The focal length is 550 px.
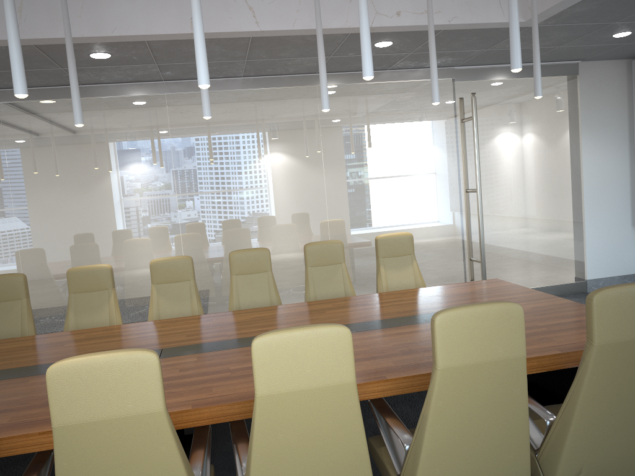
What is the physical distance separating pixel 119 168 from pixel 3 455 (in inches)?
193

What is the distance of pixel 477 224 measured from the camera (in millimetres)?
8101

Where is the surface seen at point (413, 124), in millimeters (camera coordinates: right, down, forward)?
(1354, -1599, 7770)

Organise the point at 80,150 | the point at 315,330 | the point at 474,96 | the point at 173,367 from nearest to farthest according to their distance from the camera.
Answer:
the point at 315,330 < the point at 173,367 < the point at 80,150 < the point at 474,96

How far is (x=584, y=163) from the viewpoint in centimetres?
834

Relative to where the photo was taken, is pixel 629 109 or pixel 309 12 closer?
pixel 309 12

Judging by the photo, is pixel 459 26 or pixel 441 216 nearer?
pixel 459 26

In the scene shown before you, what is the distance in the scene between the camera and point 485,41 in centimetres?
640

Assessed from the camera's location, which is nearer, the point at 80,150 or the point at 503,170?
the point at 80,150

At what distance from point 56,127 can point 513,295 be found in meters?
5.74

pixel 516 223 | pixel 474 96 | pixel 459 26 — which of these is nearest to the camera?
pixel 459 26

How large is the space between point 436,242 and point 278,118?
2.87 m

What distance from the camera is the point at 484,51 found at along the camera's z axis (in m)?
6.93

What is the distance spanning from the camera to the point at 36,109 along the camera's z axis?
22.5 feet

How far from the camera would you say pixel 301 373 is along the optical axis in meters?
2.32

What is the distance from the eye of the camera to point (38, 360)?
4.05 meters

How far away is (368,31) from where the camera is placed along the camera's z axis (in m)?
3.35

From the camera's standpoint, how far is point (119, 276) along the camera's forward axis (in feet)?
23.6

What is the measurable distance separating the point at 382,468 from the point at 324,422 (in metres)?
0.91

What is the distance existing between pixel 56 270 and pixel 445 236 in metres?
5.30

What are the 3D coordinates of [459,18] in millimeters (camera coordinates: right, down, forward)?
(1422, -2205, 5517)

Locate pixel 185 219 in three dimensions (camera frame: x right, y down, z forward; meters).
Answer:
(-1.76, -0.25, 7.30)

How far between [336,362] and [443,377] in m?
0.50
